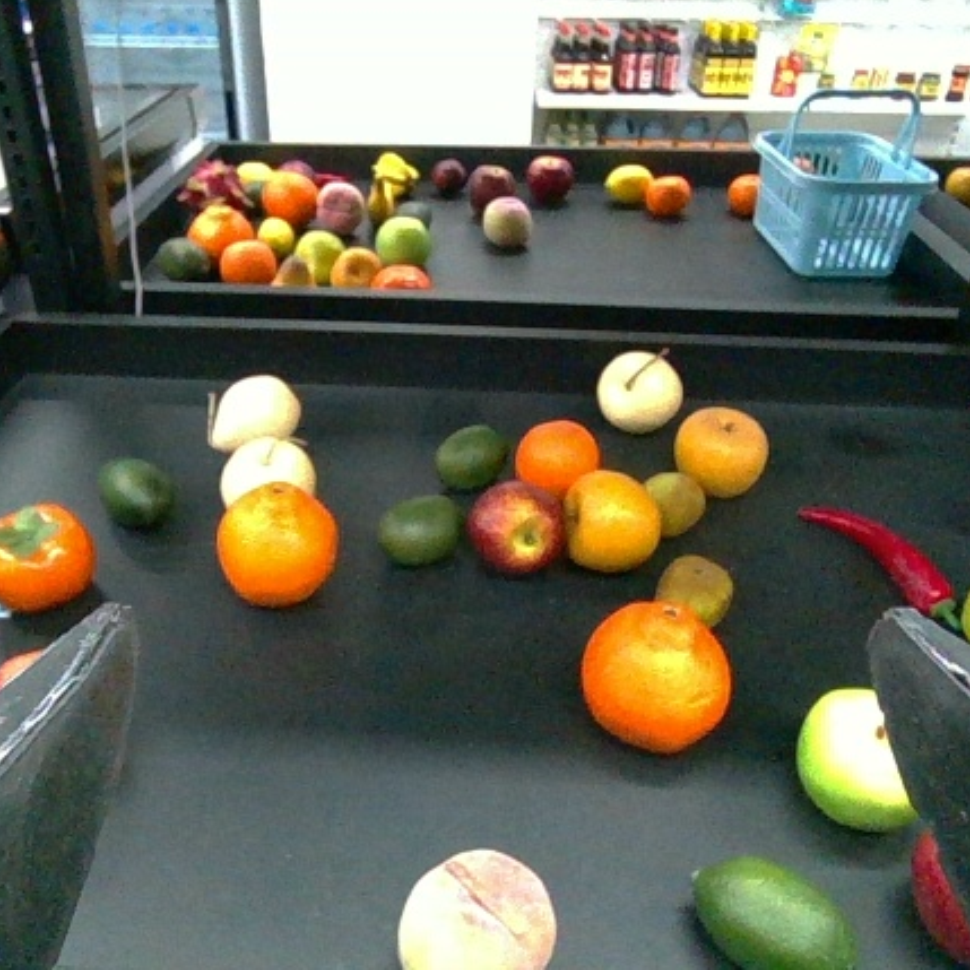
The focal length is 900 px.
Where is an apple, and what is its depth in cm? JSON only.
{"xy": [846, 767], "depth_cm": 53.6}
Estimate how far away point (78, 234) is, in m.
1.053
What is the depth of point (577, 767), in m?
0.600
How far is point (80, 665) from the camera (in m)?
0.089
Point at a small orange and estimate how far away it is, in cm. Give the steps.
Position in the image: (249, 263)
Edge pixels: (220, 262), (276, 262)
Apparent span = 276 - 220 = 56 px
Actual span ~ 7.9 cm
Distance = focal length * actual span / apparent span = 900 * 7.9 / 56 = 127.0 cm
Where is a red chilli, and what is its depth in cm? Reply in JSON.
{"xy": [928, 591], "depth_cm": 71.4}
